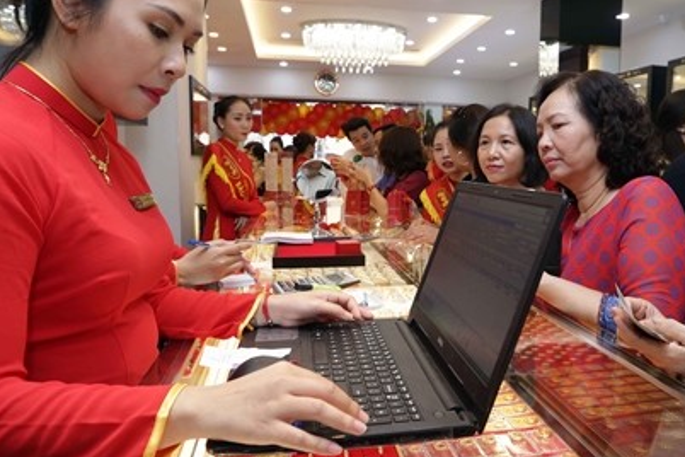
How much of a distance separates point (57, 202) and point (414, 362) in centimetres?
53

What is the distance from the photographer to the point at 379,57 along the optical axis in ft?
30.4

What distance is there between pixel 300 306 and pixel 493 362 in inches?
22.5

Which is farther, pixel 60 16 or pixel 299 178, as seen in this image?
pixel 299 178

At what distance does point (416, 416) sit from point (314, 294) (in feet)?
1.74

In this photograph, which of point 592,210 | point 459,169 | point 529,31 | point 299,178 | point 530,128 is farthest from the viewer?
point 529,31

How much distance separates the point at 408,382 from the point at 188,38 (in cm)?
64

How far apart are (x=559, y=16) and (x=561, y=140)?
16.3 feet

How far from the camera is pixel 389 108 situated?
13.2 metres

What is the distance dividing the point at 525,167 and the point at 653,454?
203cm

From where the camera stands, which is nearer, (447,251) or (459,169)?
(447,251)

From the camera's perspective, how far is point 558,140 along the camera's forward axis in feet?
5.78

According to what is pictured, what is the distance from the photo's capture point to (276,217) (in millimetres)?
3868

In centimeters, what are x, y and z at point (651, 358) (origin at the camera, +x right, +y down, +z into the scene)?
(51, 21, 89)

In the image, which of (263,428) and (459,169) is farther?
(459,169)

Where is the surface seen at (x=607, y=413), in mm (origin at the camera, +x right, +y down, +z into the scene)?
(373, 261, 768)

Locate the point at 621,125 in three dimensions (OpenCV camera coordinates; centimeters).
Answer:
(87, -32, 173)

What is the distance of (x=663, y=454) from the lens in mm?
643

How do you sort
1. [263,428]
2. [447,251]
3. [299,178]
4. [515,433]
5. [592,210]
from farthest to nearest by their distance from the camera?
[299,178] → [592,210] → [447,251] → [515,433] → [263,428]

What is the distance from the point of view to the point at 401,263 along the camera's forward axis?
2.08 m

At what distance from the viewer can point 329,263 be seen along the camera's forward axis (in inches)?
86.2

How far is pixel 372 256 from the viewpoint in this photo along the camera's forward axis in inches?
94.5

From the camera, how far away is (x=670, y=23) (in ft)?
23.4
